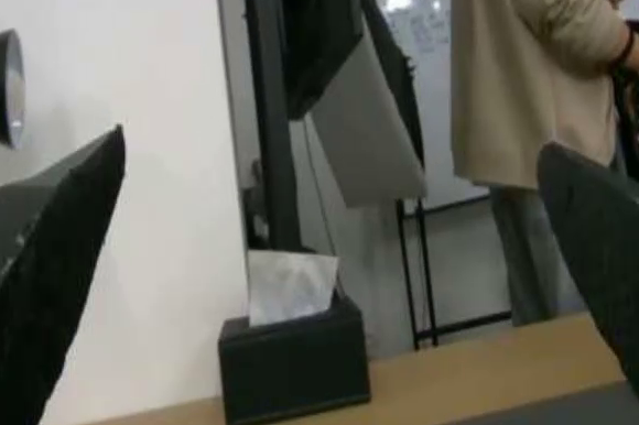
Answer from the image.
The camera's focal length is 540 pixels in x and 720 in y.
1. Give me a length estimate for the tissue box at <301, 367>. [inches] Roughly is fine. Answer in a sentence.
The maximum extent of the tissue box at <301, 367> is roughly 8 inches.
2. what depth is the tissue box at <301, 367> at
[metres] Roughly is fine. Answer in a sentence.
The tissue box at <301, 367> has a depth from the camera of 0.71 metres.
